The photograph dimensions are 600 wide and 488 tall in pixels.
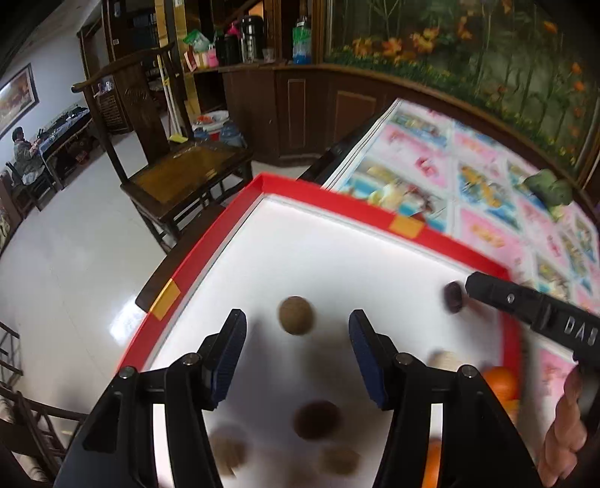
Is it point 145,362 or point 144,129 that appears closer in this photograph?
point 145,362

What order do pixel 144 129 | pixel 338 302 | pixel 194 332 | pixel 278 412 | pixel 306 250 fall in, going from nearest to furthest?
pixel 278 412 → pixel 194 332 → pixel 338 302 → pixel 306 250 → pixel 144 129

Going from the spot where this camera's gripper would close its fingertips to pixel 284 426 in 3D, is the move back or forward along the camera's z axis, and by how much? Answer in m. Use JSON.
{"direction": "back", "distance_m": 0.027}

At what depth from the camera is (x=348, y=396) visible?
117mm

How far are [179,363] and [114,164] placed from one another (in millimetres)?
937

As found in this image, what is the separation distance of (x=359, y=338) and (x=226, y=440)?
96 mm

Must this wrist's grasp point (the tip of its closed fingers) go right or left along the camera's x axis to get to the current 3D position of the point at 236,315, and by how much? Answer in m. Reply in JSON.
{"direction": "left", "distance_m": 0.030}

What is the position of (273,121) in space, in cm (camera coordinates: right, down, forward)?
(-14.7, -80.9, 125.2)

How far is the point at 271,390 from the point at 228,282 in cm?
7.9

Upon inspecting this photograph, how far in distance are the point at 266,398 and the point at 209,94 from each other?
2.06 metres

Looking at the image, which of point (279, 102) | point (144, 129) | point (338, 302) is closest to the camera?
point (338, 302)

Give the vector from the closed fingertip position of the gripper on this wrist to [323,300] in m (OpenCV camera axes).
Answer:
(0.017, -0.003, 0.024)

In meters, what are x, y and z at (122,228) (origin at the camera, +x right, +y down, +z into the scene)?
(-1.175, -0.173, 1.219)

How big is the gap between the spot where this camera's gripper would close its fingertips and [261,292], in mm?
35

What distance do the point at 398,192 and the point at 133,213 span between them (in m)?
1.66

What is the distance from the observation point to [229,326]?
10.0 centimetres

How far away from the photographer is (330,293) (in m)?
0.16

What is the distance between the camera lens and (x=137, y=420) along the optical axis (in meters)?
0.05

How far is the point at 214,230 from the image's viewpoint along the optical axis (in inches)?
6.10

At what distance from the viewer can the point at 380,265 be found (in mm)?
175

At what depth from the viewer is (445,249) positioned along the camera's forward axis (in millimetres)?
176

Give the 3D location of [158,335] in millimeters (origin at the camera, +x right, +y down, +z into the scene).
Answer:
(-87, 51, 120)

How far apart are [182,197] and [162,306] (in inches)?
24.56

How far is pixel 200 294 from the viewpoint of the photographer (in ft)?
0.49

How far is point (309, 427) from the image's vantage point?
0.10m

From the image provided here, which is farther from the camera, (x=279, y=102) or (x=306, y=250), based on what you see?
(x=279, y=102)

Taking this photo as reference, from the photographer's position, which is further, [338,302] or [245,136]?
[245,136]
